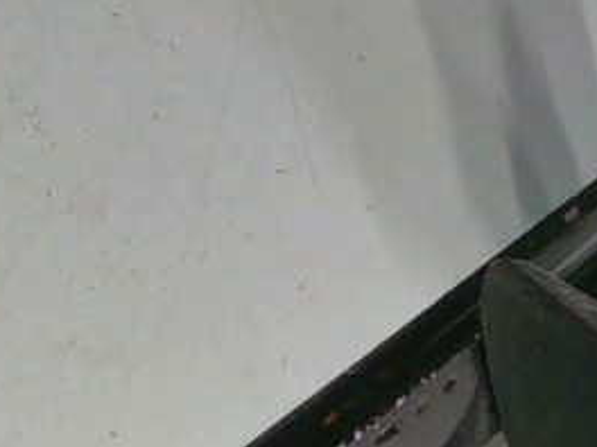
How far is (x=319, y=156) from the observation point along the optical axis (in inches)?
19.32

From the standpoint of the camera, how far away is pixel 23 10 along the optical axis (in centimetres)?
38.3

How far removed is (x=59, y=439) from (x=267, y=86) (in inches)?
7.40

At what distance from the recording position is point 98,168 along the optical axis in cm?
41.3

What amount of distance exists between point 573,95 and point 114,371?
13.64 inches

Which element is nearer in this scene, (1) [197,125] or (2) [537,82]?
(1) [197,125]

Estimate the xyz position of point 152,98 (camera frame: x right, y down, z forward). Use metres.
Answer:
(-0.066, -0.056, 0.426)

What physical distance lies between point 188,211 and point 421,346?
0.595 ft

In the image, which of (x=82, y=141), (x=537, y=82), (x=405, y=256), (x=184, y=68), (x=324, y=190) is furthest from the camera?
(x=537, y=82)

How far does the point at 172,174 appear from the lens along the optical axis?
0.437 m

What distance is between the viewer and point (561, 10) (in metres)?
0.603

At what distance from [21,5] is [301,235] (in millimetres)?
182

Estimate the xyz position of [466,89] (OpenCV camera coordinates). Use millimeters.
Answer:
(93, -76, 555)

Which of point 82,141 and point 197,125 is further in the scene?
point 197,125

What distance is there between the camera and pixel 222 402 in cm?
46.8

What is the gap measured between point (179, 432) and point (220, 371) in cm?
3.4

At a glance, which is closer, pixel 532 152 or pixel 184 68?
pixel 184 68

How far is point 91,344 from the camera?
42.0 centimetres

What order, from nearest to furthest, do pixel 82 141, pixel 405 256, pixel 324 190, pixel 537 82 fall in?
pixel 82 141 → pixel 324 190 → pixel 405 256 → pixel 537 82

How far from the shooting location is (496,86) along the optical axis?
22.44 inches

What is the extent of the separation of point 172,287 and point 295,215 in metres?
0.077

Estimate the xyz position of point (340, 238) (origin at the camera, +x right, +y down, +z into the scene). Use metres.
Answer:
(0.020, 0.007, 0.505)

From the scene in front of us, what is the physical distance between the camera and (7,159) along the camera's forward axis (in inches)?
15.17
